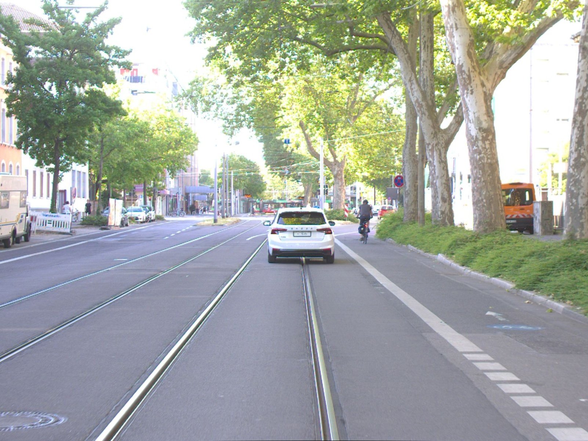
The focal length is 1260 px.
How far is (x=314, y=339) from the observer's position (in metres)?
14.1

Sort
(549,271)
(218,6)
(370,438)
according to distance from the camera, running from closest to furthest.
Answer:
(370,438) → (549,271) → (218,6)

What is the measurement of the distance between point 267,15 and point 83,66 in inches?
530

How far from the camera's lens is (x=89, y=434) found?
8.37m

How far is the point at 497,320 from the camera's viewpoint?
17099 mm

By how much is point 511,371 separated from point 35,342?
5335 mm

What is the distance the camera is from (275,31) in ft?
199

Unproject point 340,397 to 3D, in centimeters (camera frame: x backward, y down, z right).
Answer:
(-1004, 140, 37)

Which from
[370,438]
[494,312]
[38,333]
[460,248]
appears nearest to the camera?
[370,438]

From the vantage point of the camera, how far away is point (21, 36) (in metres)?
68.6

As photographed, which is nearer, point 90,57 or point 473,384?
point 473,384

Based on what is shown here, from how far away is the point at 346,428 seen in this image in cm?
858

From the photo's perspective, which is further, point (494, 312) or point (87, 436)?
point (494, 312)

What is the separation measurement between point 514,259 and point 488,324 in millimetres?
9404

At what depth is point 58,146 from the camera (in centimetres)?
7098

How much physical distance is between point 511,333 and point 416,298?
17.4 feet

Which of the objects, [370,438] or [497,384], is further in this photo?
[497,384]

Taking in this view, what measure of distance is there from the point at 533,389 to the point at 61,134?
5965 centimetres

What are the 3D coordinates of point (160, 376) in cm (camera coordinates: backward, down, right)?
(-1124, 138, -119)

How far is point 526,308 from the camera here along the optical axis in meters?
19.3

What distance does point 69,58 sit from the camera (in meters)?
70.3

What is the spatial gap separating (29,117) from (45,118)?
2.07 meters

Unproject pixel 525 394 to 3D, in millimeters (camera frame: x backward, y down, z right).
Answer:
(-10287, 1413, 1894)
